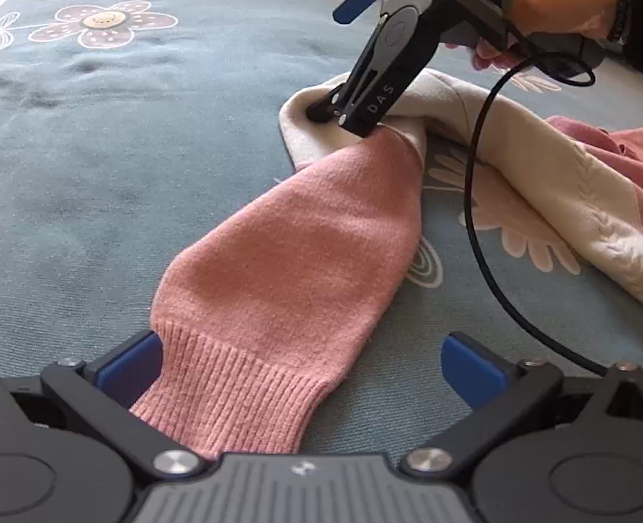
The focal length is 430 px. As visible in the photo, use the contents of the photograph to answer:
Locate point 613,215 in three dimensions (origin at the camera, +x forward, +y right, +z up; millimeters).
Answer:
(276, 226, 32)

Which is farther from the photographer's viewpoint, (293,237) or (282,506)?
(293,237)

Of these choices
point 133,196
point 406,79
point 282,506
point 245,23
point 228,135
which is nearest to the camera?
point 282,506

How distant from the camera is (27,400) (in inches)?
3.02

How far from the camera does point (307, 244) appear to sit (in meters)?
0.21

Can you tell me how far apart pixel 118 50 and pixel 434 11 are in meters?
0.32

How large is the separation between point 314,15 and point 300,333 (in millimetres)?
456

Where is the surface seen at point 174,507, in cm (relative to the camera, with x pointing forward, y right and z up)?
(5.1, -2.0, -3.5)

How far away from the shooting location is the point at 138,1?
0.45m

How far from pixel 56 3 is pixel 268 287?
0.54 m

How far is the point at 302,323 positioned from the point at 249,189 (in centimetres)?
9.5

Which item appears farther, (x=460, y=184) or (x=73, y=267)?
(x=460, y=184)

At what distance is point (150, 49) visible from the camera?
1.171 feet

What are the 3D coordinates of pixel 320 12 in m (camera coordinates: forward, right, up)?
(0.506, 0.001, 0.330)

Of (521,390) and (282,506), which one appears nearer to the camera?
(282,506)

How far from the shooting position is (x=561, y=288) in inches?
9.80

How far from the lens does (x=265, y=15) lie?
46.1 centimetres

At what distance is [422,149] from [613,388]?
23.1 cm

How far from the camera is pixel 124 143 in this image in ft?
0.83

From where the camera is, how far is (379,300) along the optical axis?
205mm

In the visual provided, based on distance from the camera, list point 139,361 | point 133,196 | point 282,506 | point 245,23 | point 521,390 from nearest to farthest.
point 282,506
point 521,390
point 139,361
point 133,196
point 245,23

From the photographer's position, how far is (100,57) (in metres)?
0.33

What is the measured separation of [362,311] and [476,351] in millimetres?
85
